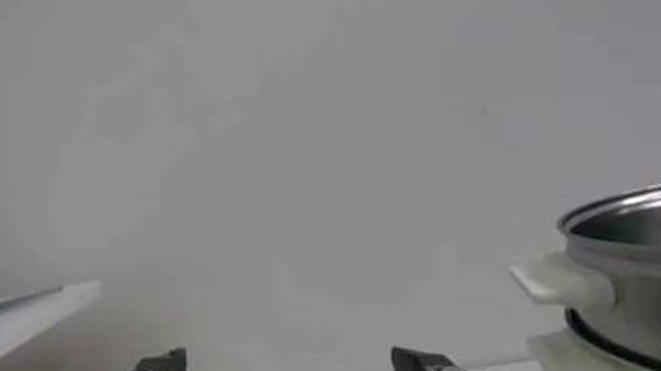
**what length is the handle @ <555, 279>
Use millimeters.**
71 millimeters, roughly.

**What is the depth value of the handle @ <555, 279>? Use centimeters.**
About 33.8 centimeters from the camera.

